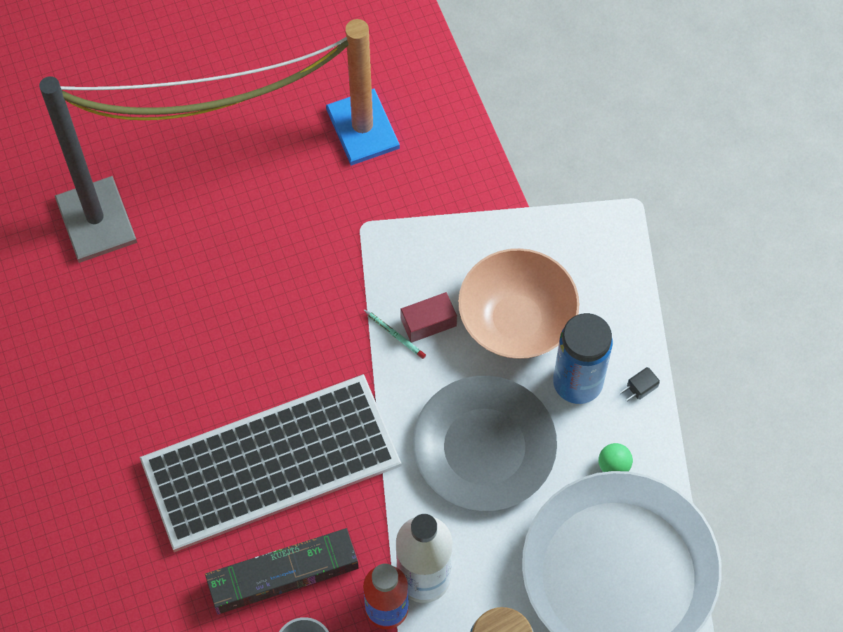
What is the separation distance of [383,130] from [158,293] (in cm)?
37.7

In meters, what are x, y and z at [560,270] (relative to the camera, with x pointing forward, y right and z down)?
(2.418, 0.179, -0.058)

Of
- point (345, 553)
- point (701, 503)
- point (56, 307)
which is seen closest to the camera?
point (345, 553)

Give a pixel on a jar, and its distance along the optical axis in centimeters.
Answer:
(582, 358), 225.7 centimeters

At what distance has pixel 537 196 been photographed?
3.463 metres

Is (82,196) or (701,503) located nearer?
(82,196)

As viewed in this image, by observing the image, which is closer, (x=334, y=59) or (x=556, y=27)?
(x=334, y=59)

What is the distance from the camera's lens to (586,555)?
2304 millimetres

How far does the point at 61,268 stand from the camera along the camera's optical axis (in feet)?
8.108

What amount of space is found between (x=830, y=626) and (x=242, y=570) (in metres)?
1.263

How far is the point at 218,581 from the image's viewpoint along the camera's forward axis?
2.263 meters

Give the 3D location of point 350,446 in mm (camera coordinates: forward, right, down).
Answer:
(2348, -88, 164)

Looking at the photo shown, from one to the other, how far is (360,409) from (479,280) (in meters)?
0.232

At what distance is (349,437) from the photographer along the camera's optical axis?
2353mm

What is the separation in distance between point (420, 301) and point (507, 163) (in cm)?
25.4

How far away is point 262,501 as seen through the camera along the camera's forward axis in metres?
2.322

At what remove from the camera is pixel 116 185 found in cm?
252.2

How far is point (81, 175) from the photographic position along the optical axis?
2.360 metres

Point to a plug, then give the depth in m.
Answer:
[642,384], 2.380 m
